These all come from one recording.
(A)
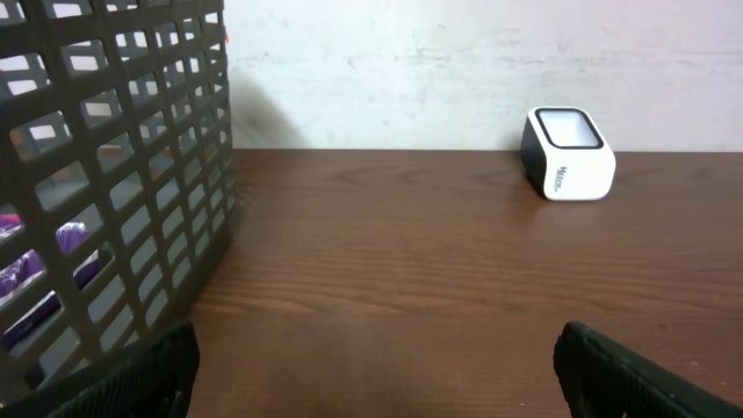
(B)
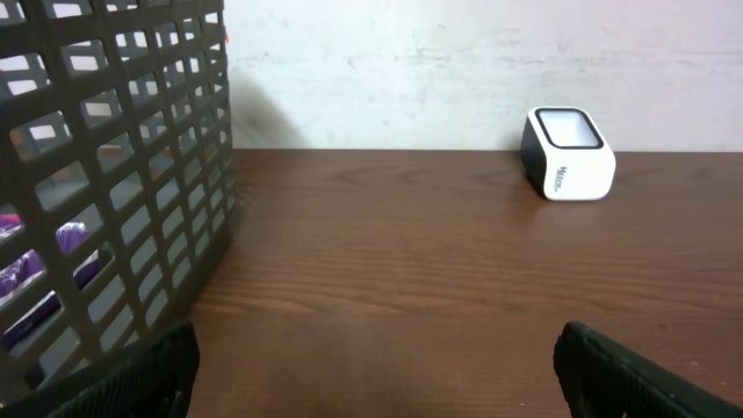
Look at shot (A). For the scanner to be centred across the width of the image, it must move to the left.
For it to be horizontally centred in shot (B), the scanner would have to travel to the left.
